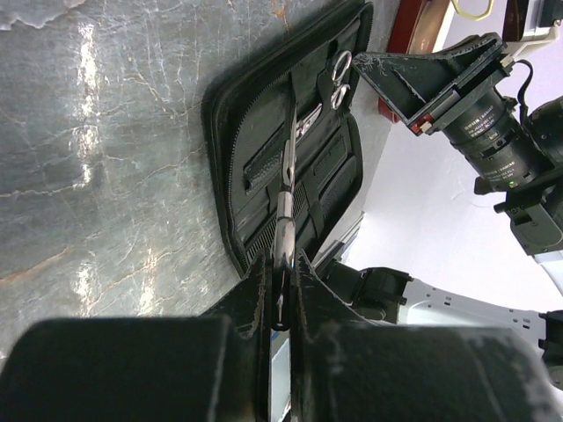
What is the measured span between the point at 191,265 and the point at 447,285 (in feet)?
2.661

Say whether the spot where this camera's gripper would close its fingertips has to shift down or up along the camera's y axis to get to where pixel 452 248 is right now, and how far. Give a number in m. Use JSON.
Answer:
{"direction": "down", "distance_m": 0.069}

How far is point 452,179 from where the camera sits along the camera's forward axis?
78.7 cm

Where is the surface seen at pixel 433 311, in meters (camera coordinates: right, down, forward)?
(0.226, 0.153, 0.529)

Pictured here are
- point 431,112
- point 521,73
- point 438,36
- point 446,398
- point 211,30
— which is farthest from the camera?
point 521,73

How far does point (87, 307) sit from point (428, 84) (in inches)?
12.43

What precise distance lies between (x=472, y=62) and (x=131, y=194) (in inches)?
11.95

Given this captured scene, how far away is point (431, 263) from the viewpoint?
86.3 centimetres

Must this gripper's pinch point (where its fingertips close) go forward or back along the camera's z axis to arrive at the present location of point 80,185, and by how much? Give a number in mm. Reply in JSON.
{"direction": "back", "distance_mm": 26}

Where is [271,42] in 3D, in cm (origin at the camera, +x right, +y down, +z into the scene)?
(-0.9, -10.0, 20.2)

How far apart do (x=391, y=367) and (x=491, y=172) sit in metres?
0.377

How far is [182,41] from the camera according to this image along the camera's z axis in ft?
0.462

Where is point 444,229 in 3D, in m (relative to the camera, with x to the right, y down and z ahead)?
(0.380, 0.040, 0.825)

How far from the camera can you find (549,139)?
1.029 feet

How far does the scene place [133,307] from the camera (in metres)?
0.176

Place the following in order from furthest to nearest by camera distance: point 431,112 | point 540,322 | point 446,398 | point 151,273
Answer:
point 540,322 > point 431,112 > point 151,273 > point 446,398

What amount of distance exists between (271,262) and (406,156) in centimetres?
75.9

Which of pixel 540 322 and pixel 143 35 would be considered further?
pixel 540 322

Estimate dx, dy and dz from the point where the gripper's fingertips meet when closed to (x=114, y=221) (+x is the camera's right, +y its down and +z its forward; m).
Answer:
(-0.070, -0.015, -0.006)

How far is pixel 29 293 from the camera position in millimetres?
120

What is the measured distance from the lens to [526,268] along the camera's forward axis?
0.775 meters

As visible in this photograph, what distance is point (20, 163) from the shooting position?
0.102 metres

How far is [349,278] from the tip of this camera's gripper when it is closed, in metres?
0.479

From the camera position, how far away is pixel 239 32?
0.172 meters

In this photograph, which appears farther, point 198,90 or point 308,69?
point 308,69

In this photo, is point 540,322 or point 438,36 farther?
point 438,36

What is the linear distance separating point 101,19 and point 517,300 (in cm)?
95.6
